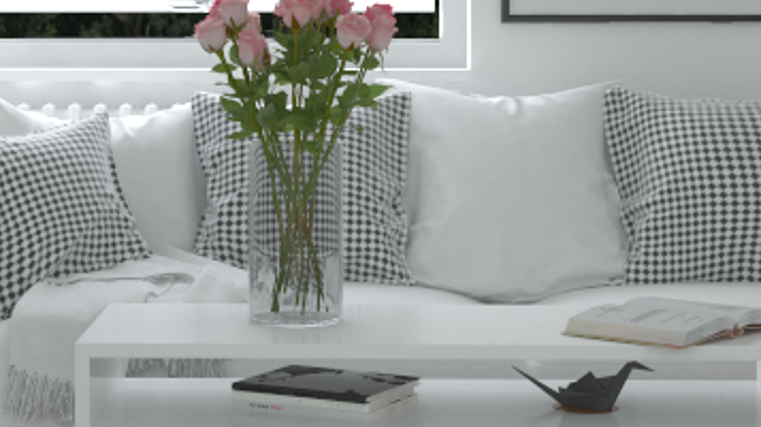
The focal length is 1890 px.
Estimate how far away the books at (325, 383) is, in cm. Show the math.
Endpoints: (232, 384), (415, 386)
Real size ≈ 31.4 cm
Size in the image = √((415 − 232)² + (386 − 384)²) = 183 px
Distance from the camera = focal length × real size ÷ size in the image = 1890 × 31.4 ÷ 183 = 324.3 cm
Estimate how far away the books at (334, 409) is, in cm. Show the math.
Endpoints: (230, 404), (411, 403)
Real size ≈ 30.9 cm
Size in the image = √((411 − 230)² + (404 − 403)²) = 181 px
Distance from the camera = focal length × real size ÷ size in the image = 1890 × 30.9 ÷ 181 = 322.7 cm
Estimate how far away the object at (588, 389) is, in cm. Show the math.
Endpoints: (516, 371), (648, 366)
Real size ≈ 22.3 cm
Size in the image = √((648 − 516)² + (371 − 366)²) = 132 px
Distance from the camera = focal length × real size ÷ size in the image = 1890 × 22.3 ÷ 132 = 319.3 cm
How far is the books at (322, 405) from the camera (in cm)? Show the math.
Endpoints: (231, 398), (413, 396)
Real size ≈ 31.1 cm
Size in the image = √((413 − 231)² + (398 − 396)²) = 182 px
Distance from the camera = focal length × real size ÷ size in the image = 1890 × 31.1 ÷ 182 = 323.0 cm
